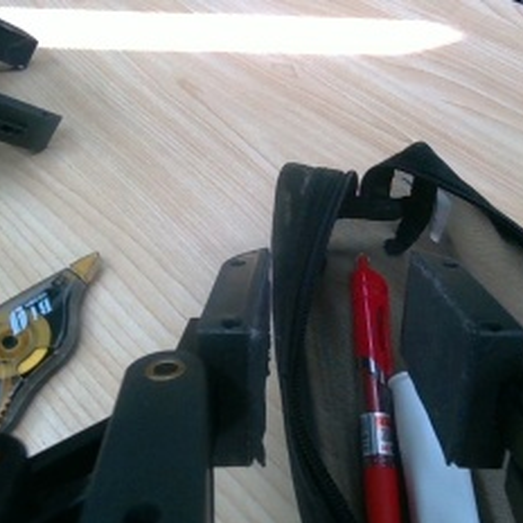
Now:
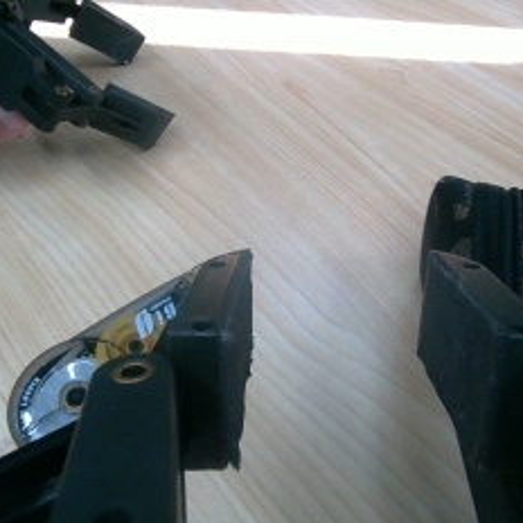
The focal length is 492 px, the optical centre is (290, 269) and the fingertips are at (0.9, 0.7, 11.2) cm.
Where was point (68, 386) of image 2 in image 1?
out of view
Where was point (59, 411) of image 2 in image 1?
out of view
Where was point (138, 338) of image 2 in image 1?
[11, 334]
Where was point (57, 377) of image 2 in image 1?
out of view
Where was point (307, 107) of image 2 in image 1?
[199, 104]
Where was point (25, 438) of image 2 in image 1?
out of view
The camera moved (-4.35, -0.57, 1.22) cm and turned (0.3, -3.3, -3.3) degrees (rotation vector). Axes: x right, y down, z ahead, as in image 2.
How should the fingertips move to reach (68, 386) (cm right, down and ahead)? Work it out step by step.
In image 1: out of view, so can't triangulate
Estimated depth: about 18.0 cm
Right of the camera = (x - centre x) * depth / focal length = (68 - 290) * 18.0 / 492 = -8.1 cm
Down from the camera = (y - centre y) * depth / focal length = (386 - 269) * 18.0 / 492 = 4.3 cm
Offset = (right, down, depth) - fingertips = (-8.1, 4.3, 18.0) - (0.9, 0.7, 11.2) = (-9.0, 3.6, 6.8) cm
If I closed now, would that point be between the fingertips? no
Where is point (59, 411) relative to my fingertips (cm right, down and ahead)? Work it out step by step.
In image 1: out of view, so can't triangulate
Estimated depth: about 17.4 cm
Right of the camera = (x - centre x) * depth / focal length = (59 - 290) * 17.4 / 492 = -8.2 cm
Down from the camera = (y - centre y) * depth / focal length = (411 - 269) * 17.4 / 492 = 5.0 cm
Offset = (right, down, depth) - fingertips = (-8.2, 5.0, 17.4) - (0.9, 0.7, 11.2) = (-9.1, 4.3, 6.2) cm
If I closed now, would that point be between the fingertips? no
